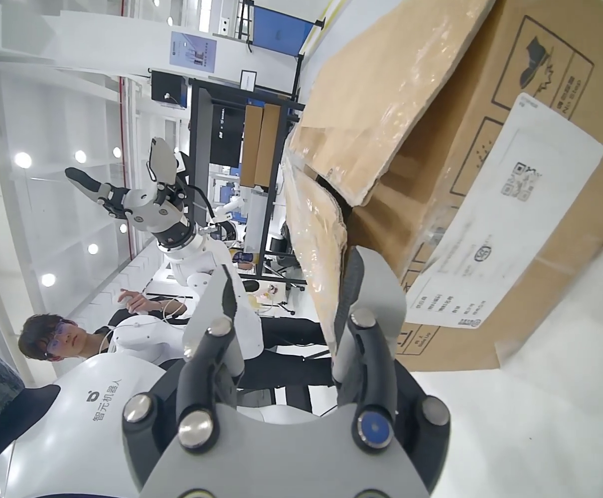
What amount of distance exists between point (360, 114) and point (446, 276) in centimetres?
11.5

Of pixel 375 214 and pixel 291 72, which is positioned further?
pixel 291 72

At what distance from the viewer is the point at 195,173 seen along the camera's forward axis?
2.971 ft

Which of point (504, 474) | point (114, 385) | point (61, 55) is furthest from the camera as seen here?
point (61, 55)

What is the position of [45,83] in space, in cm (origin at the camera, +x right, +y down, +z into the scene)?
(-341.2, -220.0, 283.5)

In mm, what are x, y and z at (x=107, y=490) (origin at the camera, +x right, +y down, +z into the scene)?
(-269, 335, 295)

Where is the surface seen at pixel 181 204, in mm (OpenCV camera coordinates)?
(-169, -60, 337)

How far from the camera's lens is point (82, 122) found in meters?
3.51

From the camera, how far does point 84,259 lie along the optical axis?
376.0 centimetres

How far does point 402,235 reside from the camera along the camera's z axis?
0.13m

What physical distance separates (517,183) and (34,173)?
4638 mm

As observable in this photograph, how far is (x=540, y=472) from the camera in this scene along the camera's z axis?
167mm

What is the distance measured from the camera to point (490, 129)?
0.329 feet

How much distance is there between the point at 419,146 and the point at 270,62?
406.3cm

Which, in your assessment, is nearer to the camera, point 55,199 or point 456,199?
point 456,199

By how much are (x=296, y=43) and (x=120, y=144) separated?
353.9 cm

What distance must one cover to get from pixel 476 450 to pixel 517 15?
1.109 feet

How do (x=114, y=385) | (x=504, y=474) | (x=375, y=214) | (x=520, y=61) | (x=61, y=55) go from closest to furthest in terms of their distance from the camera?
(x=520, y=61) → (x=375, y=214) → (x=504, y=474) → (x=114, y=385) → (x=61, y=55)

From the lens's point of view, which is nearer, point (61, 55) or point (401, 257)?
point (401, 257)

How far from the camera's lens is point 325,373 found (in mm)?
1008

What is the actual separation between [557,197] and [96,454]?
0.57 meters

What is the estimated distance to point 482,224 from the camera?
0.12 m

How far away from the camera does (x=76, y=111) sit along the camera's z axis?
3.37 metres
